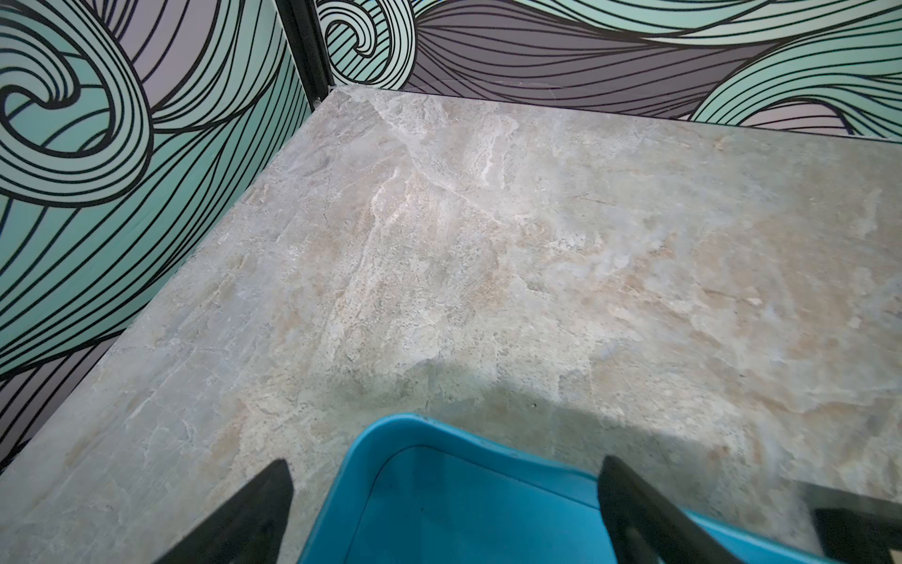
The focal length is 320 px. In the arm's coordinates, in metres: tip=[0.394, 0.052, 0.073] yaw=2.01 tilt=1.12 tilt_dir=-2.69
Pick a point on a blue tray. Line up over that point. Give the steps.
Blue tray: at (433, 494)
Where the gripper would land: (446, 500)
Error right in the image: about -0.005 m
Error up in the image: about 0.003 m
Image right, in the arm's axes = (cos(yaw), sin(yaw)) = (cos(2.01), sin(2.01)) = (-0.425, 0.905)
Image up, in the arm's axes = (-sin(yaw), cos(yaw)) = (-0.905, -0.425)
Move = error right * image right + error up * image up = -0.005 * (-0.425, 0.905) + 0.003 * (-0.905, -0.425) = (-0.001, -0.006) m
Target = tip + move = (0.394, 0.052) + (-0.001, -0.006) = (0.393, 0.046) m
Distance to move = sqrt((-0.001)^2 + (-0.006)^2) = 0.006 m
Lined up already (within 0.02 m)? 0.006 < 0.02, so yes
